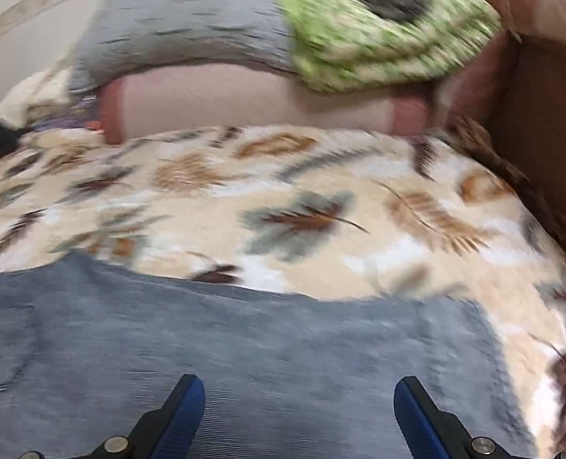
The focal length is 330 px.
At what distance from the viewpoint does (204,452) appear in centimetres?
17.3

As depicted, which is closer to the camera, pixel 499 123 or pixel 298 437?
pixel 298 437

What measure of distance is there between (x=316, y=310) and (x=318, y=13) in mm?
589

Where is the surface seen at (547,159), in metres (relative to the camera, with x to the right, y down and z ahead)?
(0.501, -0.167, 0.472)

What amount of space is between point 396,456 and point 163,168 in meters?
0.55

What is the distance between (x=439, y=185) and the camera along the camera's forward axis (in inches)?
19.80

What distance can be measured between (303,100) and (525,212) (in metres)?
0.50

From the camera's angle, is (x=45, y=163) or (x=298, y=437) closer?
(x=298, y=437)

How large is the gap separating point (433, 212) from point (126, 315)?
1.339ft

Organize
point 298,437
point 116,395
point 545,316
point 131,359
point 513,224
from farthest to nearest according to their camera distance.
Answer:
point 513,224
point 545,316
point 131,359
point 116,395
point 298,437

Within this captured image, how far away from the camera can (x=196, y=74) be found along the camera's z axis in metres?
0.69

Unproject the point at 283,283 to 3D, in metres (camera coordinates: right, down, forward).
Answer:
(0.000, 0.053, 0.320)

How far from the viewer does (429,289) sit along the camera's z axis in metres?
0.31

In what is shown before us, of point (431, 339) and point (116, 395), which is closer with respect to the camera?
point (116, 395)

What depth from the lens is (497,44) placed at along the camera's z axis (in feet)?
1.83

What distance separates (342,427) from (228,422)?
0.08 meters

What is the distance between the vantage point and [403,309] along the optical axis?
0.26m

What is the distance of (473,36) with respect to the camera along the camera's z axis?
558mm

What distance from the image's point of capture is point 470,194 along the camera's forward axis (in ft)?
1.59

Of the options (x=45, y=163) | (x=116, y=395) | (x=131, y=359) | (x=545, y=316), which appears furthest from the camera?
(x=45, y=163)

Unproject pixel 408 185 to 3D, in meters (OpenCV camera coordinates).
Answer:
(0.197, -0.076, 0.493)

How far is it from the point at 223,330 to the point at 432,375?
170 mm

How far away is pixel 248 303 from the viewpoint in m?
0.28
